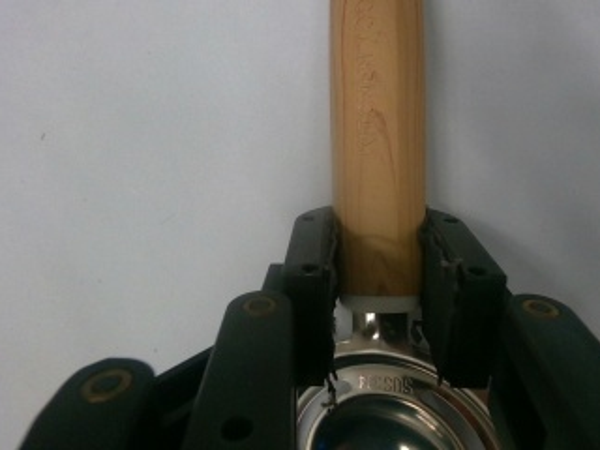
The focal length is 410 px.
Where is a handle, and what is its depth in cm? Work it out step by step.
Location: (379, 141)
Edges: (332, 148), (424, 148)
Size in the image = 424 − 332 = 92 px
Physical size ≈ 2.0 cm
Depth = focal length × physical size ÷ size in the image = 410 × 2.0 ÷ 92 = 8.9 cm
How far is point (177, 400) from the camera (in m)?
0.065
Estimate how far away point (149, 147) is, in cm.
12.1
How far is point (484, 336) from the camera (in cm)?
7.5
